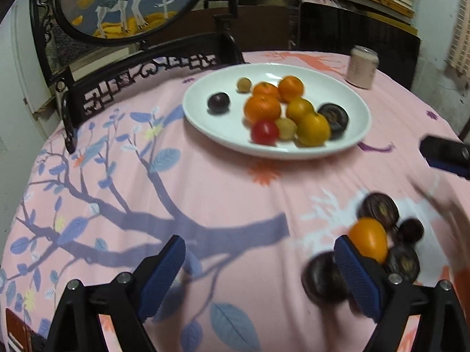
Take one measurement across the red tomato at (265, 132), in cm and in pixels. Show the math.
Actual size: about 2.8 cm
Edge pixels: (251, 132), (279, 132)
Size in pixels = 279 - 251 = 28 px
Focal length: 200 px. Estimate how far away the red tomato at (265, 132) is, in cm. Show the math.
Distance = focal length * actual size / size in pixels = 200 * 2.8 / 28 = 20.0 cm
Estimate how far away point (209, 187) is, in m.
0.187
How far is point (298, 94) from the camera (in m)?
0.270
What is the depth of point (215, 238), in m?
0.155
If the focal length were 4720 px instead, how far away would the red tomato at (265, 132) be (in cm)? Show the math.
Distance = focal length * actual size / size in pixels = 4720 * 2.8 / 28 = 472.0 cm
